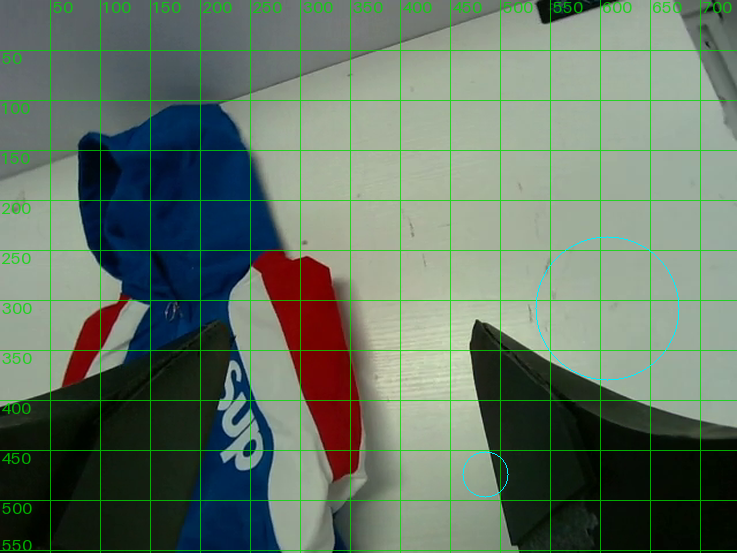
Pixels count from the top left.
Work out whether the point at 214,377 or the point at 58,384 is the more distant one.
point at 58,384
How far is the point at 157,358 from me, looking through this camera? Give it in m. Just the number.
0.105
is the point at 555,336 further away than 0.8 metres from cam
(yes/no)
No
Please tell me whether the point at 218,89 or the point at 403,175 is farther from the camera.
point at 218,89
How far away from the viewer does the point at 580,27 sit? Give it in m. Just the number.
0.433
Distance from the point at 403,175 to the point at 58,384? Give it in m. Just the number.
0.452
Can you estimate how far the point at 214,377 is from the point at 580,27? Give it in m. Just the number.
0.479
